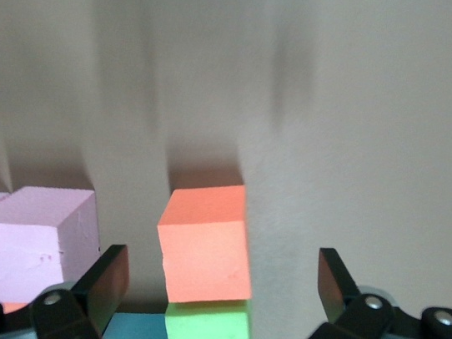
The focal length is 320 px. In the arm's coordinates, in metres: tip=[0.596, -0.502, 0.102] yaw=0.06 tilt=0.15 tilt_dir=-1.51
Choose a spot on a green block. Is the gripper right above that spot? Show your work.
Green block: at (207, 320)
Going straight down, the gripper lands at: (228, 216)
Gap right in the picture ≈ -0.016 m
Gap up in the picture ≈ -0.068 m
Picture right, in the arm's axes = (cos(yaw), sin(yaw)) = (cos(0.06), sin(0.06)) = (0.998, 0.060)
Picture up, in the arm's axes = (-sin(yaw), cos(yaw)) = (-0.060, 0.998)
Move = gap right × picture right + gap up × picture up = -0.016 × (0.998, 0.060) + (-0.068) × (-0.060, 0.998) = (-0.012, -0.069) m
Goal = tip + move = (0.596, -0.502) + (-0.012, -0.069) = (0.584, -0.571) m
Distance to move = √((-0.012)² + (-0.069)²) = 0.070 m
Lined up (within 0.02 m)? 0.070 ≥ 0.02, so no
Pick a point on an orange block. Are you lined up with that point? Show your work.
Orange block: at (202, 225)
Going straight down, the gripper lands at: (228, 216)
Gap right in the picture ≈ -0.017 m
Gap up in the picture ≈ -0.003 m
Picture right, in the arm's axes = (cos(yaw), sin(yaw)) = (cos(0.06), sin(0.06)) = (0.998, 0.060)
Picture up, in the arm's axes = (-sin(yaw), cos(yaw)) = (-0.060, 0.998)
Move = gap right × picture right + gap up × picture up = -0.017 × (0.998, 0.060) + (-0.003) × (-0.060, 0.998) = (-0.017, -0.004) m
Goal = tip + move = (0.596, -0.502) + (-0.017, -0.004) = (0.579, -0.506) m
Distance to move = √((-0.017)² + (-0.004)²) = 0.017 m
Lined up (within 0.02 m)? 0.017 < 0.02, so yes
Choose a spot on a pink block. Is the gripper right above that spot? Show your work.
Pink block: at (37, 238)
Going straight down, the gripper lands at: (228, 216)
Gap right in the picture ≈ -0.133 m
Gap up in the picture ≈ -0.014 m
Picture right, in the arm's axes = (cos(yaw), sin(yaw)) = (cos(0.06), sin(0.06)) = (0.998, 0.060)
Picture up, in the arm's axes = (-sin(yaw), cos(yaw)) = (-0.060, 0.998)
Move = gap right × picture right + gap up × picture up = -0.133 × (0.998, 0.060) + (-0.014) × (-0.060, 0.998) = (-0.132, -0.022) m
Goal = tip + move = (0.596, -0.502) + (-0.132, -0.022) = (0.464, -0.524) m
Distance to move = √((-0.132)² + (-0.022)²) = 0.134 m
Lined up (within 0.02 m)? 0.134 ≥ 0.02, so no
